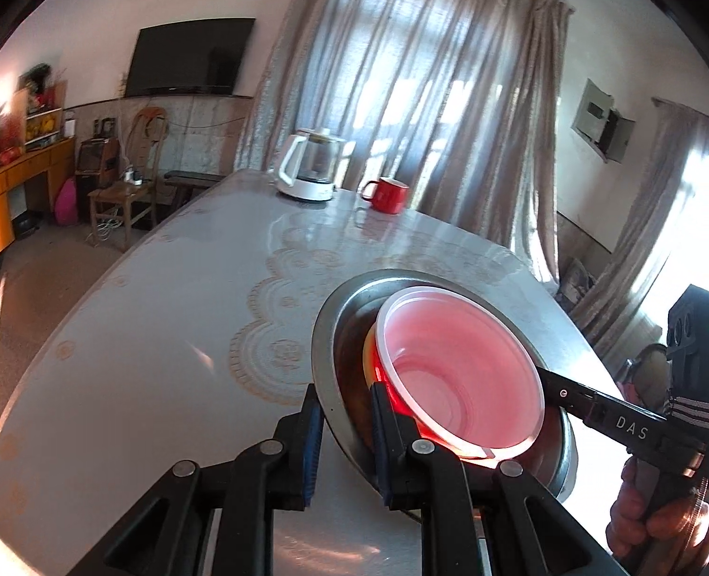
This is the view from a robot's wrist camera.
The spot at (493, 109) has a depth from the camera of 5 feet.
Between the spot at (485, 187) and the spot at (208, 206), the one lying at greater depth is the spot at (485, 187).
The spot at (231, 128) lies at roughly 5 feet from the camera.
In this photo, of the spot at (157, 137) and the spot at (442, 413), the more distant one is the spot at (157, 137).
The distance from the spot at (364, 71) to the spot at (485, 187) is 3 feet.
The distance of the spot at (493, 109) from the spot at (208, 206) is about 6 feet.
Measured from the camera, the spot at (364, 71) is 5 feet away.
